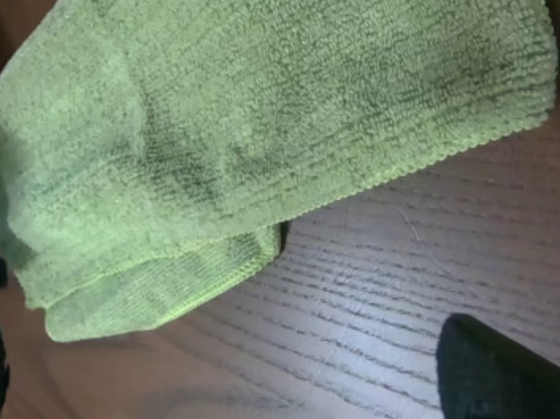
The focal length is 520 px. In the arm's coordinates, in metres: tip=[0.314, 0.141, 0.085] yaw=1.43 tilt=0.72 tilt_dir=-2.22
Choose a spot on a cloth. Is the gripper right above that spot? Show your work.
Cloth: pixel (291, 42)
Spot straight below the gripper: (393, 250)
Error right in the picture ~ -0.035 m
Error up in the picture ~ 0.070 m
Picture right, in the arm's axes = (cos(yaw), sin(yaw)) = (cos(1.43), sin(1.43)) = (0.140, 0.990)
Picture up, in the arm's axes = (-sin(yaw), cos(yaw)) = (-0.990, 0.140)
Move = error right * picture right + error up * picture up = -0.035 * (0.140, 0.990) + 0.070 * (-0.990, 0.140) = (-0.074, -0.025) m
Target = tip + move = (0.314, 0.141) + (-0.074, -0.025) = (0.240, 0.116) m
Length of the move = sqrt((-0.074)**2 + (-0.025)**2) = 0.078 m
Lined up (within 0.02 m)? 0.078 >= 0.02, so no
